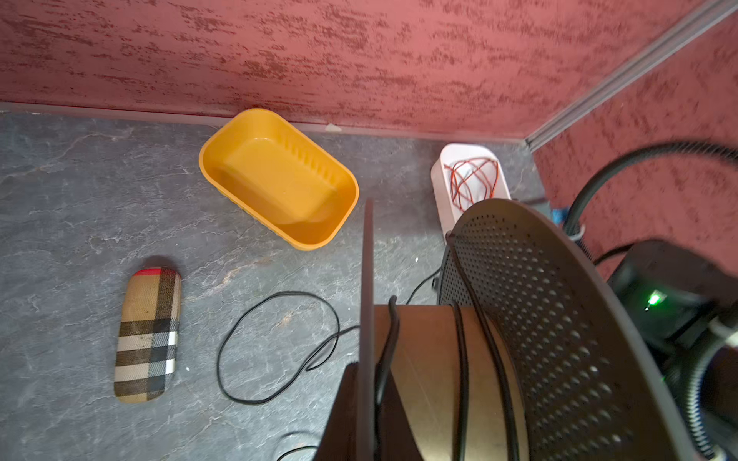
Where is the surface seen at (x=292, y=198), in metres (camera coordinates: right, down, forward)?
(-0.138, -0.053, 0.490)

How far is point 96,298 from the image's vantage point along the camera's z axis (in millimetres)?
362

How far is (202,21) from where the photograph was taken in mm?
355

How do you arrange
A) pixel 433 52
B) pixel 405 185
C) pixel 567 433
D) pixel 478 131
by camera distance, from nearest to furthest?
pixel 567 433 → pixel 433 52 → pixel 405 185 → pixel 478 131

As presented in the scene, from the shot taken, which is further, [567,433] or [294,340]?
[294,340]

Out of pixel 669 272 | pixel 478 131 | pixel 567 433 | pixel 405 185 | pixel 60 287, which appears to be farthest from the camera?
pixel 478 131

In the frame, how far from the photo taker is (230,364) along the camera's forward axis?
1.268ft

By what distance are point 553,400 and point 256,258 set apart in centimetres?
43.4

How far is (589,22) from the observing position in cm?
46.2

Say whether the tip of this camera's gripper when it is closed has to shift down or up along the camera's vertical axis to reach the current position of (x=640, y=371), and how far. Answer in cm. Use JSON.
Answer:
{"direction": "up", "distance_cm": 1.9}

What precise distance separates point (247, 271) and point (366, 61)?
394 mm

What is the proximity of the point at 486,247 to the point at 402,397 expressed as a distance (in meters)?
0.077

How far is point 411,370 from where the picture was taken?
10.5 centimetres

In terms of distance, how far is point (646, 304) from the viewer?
20.3 cm

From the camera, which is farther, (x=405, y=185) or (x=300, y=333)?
(x=405, y=185)

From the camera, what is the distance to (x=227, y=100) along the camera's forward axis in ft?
1.592

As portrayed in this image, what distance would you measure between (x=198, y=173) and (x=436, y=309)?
0.479m

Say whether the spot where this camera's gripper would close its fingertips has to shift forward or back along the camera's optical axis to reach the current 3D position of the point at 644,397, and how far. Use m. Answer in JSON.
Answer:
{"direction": "back", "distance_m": 0.034}

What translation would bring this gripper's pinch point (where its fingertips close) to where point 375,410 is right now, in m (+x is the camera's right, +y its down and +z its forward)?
(0.003, -0.003, -0.022)

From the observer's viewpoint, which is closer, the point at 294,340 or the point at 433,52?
the point at 294,340

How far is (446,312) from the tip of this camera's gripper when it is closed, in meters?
0.055

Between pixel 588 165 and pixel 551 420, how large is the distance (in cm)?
82.4

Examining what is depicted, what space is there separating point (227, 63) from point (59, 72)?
24.0 cm

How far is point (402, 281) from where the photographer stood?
51.3cm

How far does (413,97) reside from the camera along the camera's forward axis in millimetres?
553

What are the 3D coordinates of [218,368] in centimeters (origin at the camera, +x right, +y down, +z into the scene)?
(-21.4, 18.9, 37.6)

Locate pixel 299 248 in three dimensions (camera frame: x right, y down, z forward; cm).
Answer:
(-10.8, 3.0, 42.4)
